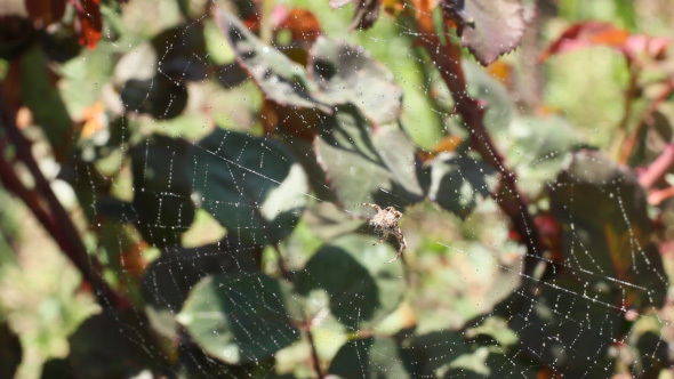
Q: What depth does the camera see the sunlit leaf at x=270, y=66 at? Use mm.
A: 305 mm
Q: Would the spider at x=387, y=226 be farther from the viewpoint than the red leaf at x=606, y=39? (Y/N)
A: N
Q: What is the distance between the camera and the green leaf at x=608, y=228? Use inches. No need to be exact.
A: 13 in
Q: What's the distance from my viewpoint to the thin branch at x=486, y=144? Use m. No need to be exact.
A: 0.33 m
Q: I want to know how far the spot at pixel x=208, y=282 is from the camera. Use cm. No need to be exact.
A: 32 cm
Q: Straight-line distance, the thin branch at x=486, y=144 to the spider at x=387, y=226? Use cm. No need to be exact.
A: 4 cm
